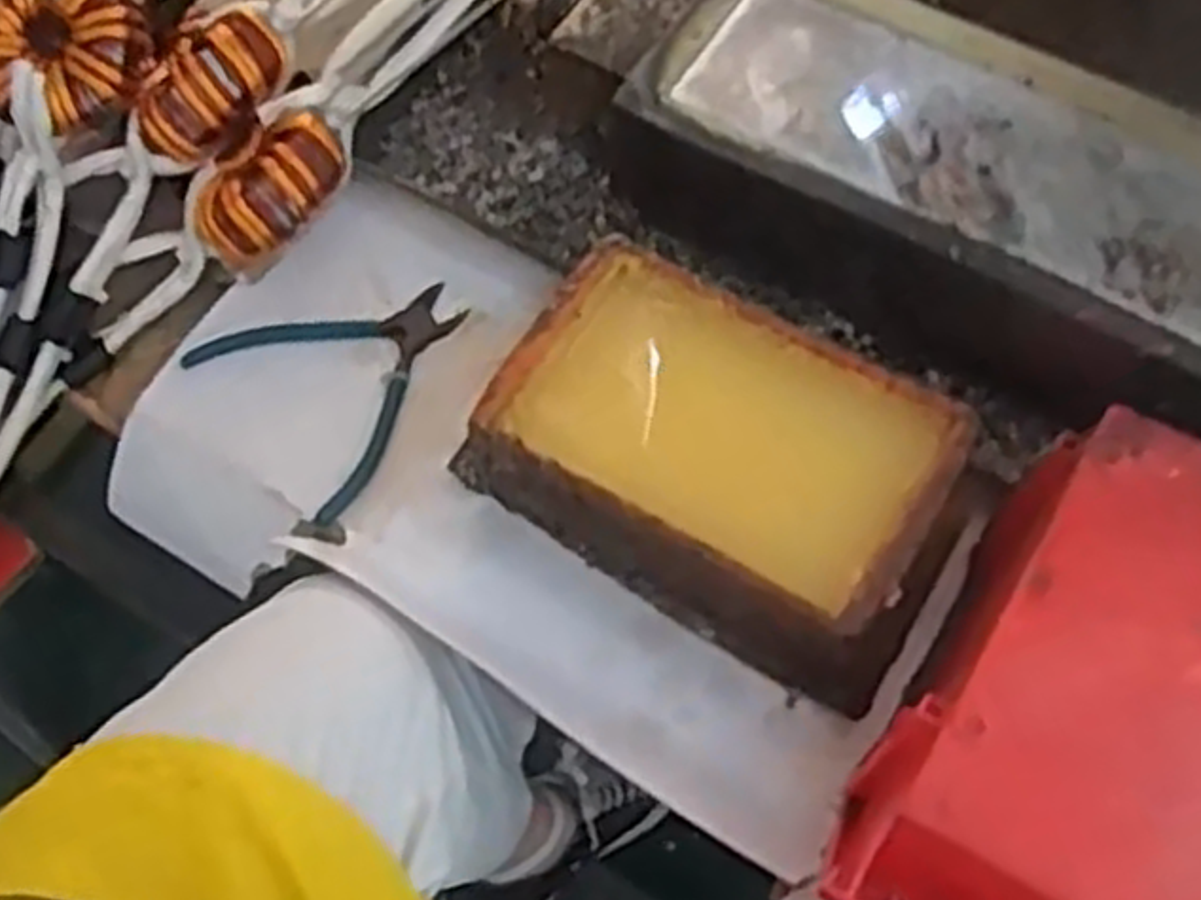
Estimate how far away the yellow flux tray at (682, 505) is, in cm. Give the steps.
Opposite edges: (508, 352), (932, 585)
Actual size across the line of sight ~ 22.9 cm
Apparent size = sqrt((932 - 508)**2 + (585 - 352)**2) = 484 px
Focal length ~ 1350 px
Distance = focal length * actual size / apparent size = 1350 * 22.9 / 484 = 63.9 cm
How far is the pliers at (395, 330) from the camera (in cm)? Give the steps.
Opposite edges: (178, 363), (469, 311)
Actual size across the line of sight ~ 15.4 cm
Apparent size = sqrt((469 - 178)**2 + (363 - 311)**2) = 296 px
Distance = focal length * actual size / apparent size = 1350 * 15.4 / 296 = 70.2 cm
